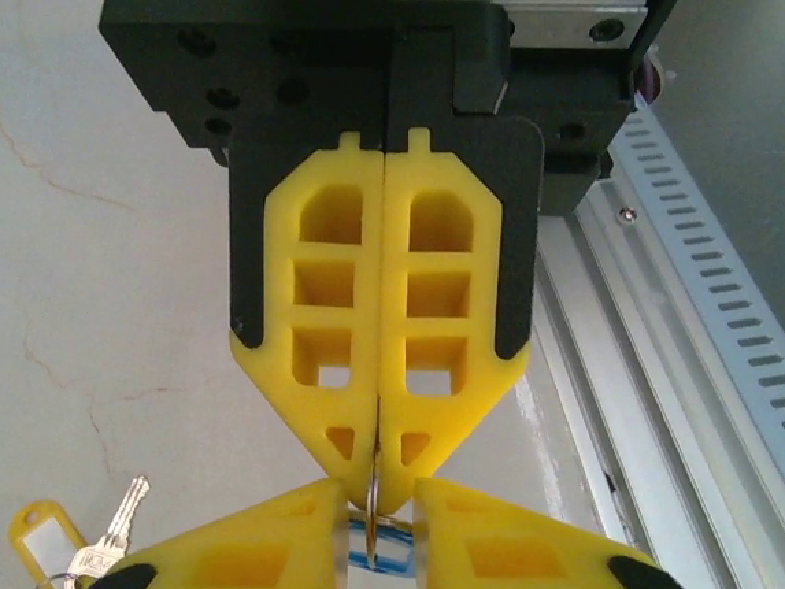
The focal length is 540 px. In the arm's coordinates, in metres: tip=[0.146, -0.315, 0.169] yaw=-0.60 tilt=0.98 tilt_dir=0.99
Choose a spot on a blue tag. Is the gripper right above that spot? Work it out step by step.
Blue tag: pixel (393, 547)
Going straight down, the gripper lands at: (382, 506)
Error right in the image ≈ 0.002 m
Error up in the image ≈ -0.006 m
Image right, in the arm's axes = (cos(yaw), sin(yaw)) = (cos(-0.60), sin(-0.60)) = (0.825, -0.565)
Image up, in the arm's axes = (-sin(yaw), cos(yaw)) = (0.565, 0.825)
Move = error right · image right + error up · image up = 0.002 · (0.825, -0.565) + (-0.006) · (0.565, 0.825) = (-0.002, -0.006) m
New position = tip + move = (0.146, -0.315) + (-0.002, -0.006) = (0.144, -0.321) m
Distance to move = √((-0.002)² + (-0.006)²) = 0.006 m
Lined up (within 0.02 m)? 0.006 < 0.02, so yes
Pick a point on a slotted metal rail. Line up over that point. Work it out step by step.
Slotted metal rail: pixel (715, 334)
Going straight down, the gripper lands at: (382, 506)
Error right in the image ≈ 0.171 m
Error up in the image ≈ 0.111 m
Image right, in the arm's axes = (cos(yaw), sin(yaw)) = (cos(-0.60), sin(-0.60)) = (0.825, -0.565)
Image up, in the arm's axes = (-sin(yaw), cos(yaw)) = (0.565, 0.825)
Move = error right · image right + error up · image up = 0.171 · (0.825, -0.565) + 0.111 · (0.565, 0.825) = (0.204, -0.005) m
New position = tip + move = (0.146, -0.315) + (0.204, -0.005) = (0.350, -0.320) m
Distance to move = √(0.204² + (-0.005)²) = 0.204 m
Lined up already (within 0.02 m)? 0.204 ≥ 0.02, so no
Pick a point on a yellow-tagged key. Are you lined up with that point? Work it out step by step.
Yellow-tagged key: pixel (44, 540)
Going straight down, the gripper lands at: (382, 506)
Error right in the image ≈ -0.153 m
Error up in the image ≈ 0.014 m, after correcting for the viewing angle (in raw pixels, the point is below the landing spot)
Image right, in the arm's axes = (cos(yaw), sin(yaw)) = (cos(-0.60), sin(-0.60)) = (0.825, -0.565)
Image up, in the arm's axes = (-sin(yaw), cos(yaw)) = (0.565, 0.825)
Move = error right · image right + error up · image up = -0.153 · (0.825, -0.565) + 0.014 · (0.565, 0.825) = (-0.118, 0.098) m
New position = tip + move = (0.146, -0.315) + (-0.118, 0.098) = (0.028, -0.217) m
Distance to move = √((-0.118)² + 0.098²) = 0.153 m
Lined up (within 0.02 m)? 0.153 ≥ 0.02, so no
